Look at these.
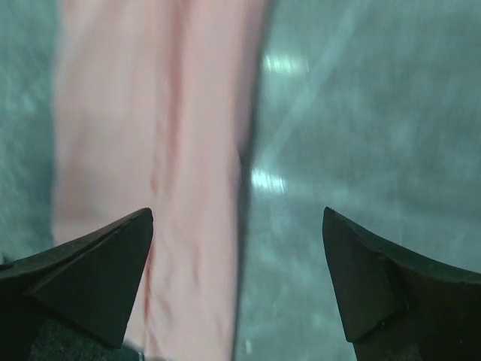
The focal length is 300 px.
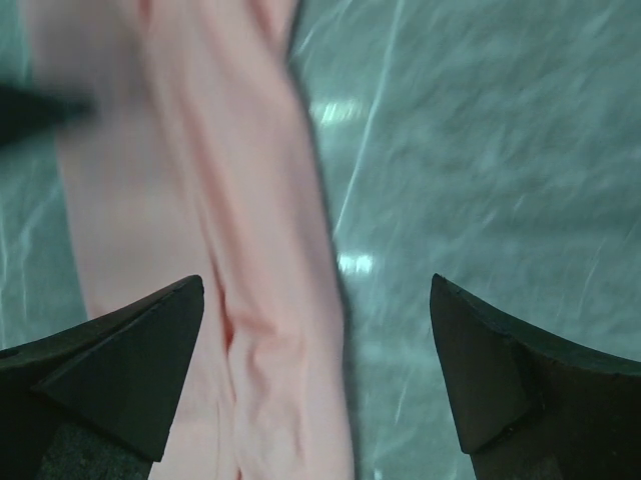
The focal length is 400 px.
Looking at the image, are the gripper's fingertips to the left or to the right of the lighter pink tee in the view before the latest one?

right

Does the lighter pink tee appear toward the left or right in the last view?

left

